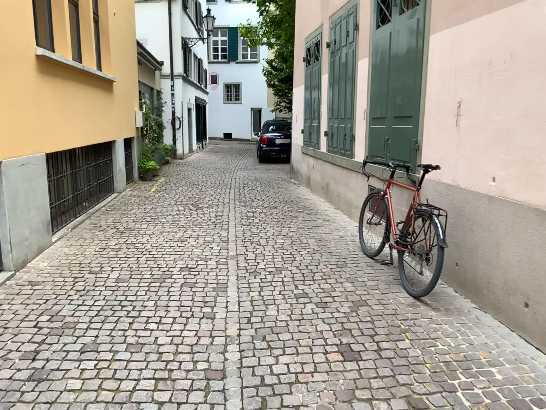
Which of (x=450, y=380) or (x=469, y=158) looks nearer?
(x=450, y=380)

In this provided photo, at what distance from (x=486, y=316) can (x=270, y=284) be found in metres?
1.75

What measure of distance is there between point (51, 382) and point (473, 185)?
3.17 meters

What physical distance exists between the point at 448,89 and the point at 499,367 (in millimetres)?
2291

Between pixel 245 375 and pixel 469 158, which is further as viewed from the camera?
pixel 469 158

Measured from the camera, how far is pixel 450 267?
12.7 ft

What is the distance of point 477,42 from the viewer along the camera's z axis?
3439mm

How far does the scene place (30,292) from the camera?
3.72 m

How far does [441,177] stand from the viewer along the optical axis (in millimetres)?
4012

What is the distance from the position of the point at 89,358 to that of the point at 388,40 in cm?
427

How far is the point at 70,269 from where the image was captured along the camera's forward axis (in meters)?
4.33

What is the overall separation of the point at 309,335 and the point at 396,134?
267cm

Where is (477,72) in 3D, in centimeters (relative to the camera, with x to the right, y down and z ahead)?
(159, -100, 344)

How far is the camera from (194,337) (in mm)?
3076

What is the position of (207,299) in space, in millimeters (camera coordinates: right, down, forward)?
(-506, 770, 3729)

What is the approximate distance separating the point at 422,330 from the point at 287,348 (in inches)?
37.6

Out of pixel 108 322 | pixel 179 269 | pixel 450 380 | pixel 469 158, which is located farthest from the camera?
pixel 179 269

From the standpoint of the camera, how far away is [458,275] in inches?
148

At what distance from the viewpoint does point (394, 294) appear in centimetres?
379

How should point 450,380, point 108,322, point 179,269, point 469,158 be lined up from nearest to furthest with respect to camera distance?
1. point 450,380
2. point 108,322
3. point 469,158
4. point 179,269

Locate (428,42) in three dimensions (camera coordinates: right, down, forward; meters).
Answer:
(1.48, -1.50, 4.18)

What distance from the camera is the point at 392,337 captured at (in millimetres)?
3055

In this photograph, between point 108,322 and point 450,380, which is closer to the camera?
point 450,380
